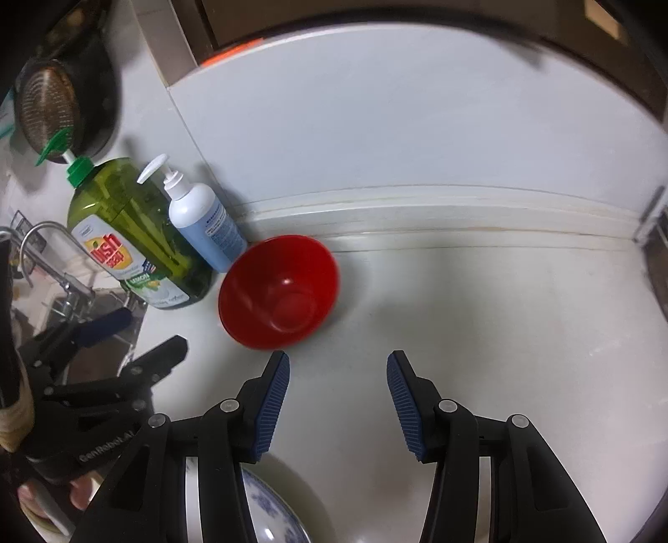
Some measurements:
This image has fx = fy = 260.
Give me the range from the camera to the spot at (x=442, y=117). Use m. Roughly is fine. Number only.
0.20

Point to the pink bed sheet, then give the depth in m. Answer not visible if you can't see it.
not visible

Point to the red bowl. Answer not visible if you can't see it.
(x=278, y=308)

